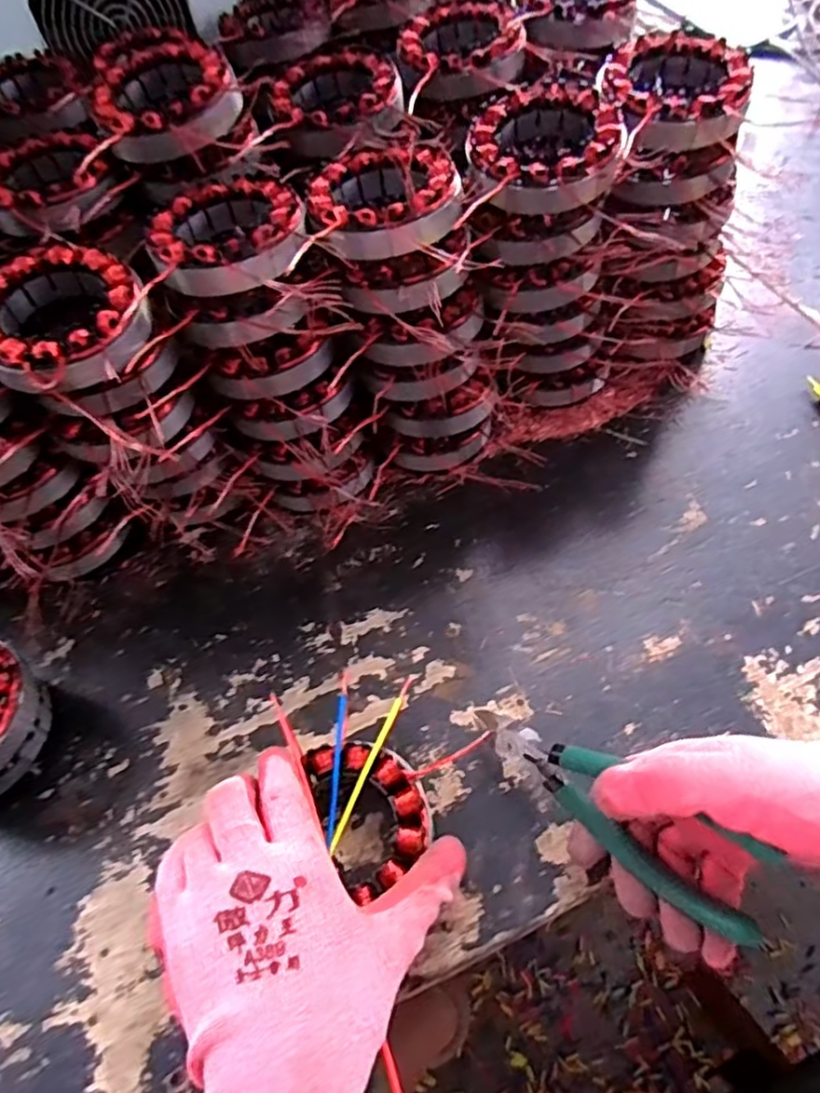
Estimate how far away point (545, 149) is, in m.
0.369
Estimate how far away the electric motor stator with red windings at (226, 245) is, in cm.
37.0
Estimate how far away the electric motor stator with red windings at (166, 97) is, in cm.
40.0
